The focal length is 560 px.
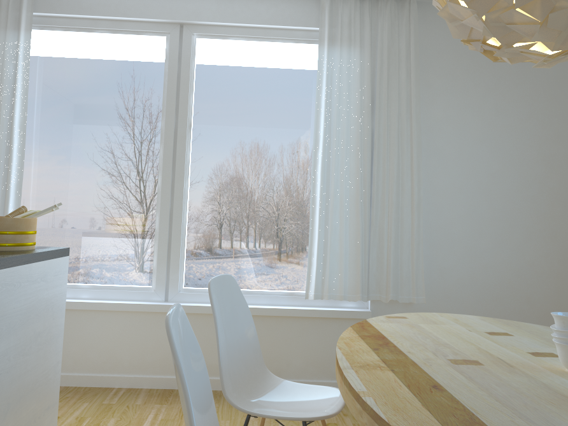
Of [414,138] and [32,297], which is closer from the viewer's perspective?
[32,297]

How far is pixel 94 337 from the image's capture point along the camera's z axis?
373 centimetres

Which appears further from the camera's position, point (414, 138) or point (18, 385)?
point (414, 138)

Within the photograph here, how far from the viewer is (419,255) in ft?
12.4

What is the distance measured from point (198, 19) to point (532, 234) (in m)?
2.73

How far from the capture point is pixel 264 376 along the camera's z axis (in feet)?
7.64

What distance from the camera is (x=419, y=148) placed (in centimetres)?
380

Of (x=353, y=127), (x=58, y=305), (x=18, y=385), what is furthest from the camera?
(x=353, y=127)

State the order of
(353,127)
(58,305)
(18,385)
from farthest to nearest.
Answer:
(353,127), (58,305), (18,385)

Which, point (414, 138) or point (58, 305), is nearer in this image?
point (58, 305)

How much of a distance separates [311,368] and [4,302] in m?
2.25

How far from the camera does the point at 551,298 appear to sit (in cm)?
391

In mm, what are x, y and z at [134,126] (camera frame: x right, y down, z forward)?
(-1033, -598, 3850)

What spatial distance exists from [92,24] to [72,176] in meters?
1.07

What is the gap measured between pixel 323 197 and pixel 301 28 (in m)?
1.20

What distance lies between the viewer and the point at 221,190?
3.88 m

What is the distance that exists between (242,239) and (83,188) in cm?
115

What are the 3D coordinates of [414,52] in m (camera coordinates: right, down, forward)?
(0.90, -1.10, 3.80)

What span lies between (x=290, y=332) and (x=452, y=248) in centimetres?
123

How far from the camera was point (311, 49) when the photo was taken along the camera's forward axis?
12.9ft

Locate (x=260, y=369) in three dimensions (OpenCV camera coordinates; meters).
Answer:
(-0.09, 0.63, 2.34)

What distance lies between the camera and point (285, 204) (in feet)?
12.8

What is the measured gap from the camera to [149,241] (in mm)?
3852
